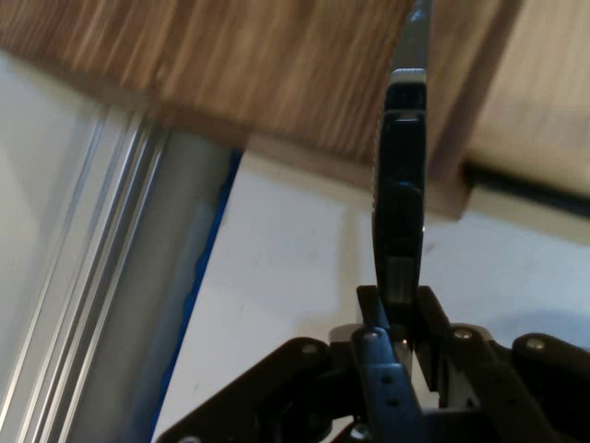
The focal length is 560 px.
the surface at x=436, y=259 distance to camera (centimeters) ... 43.9
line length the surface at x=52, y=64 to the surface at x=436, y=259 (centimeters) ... 33.1
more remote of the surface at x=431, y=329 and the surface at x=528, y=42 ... surface at x=528, y=42
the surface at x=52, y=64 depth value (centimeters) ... 42.6
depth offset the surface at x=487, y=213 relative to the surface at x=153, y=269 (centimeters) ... -16.1
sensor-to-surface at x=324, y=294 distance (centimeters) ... 46.6
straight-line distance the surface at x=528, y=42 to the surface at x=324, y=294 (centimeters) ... 24.8
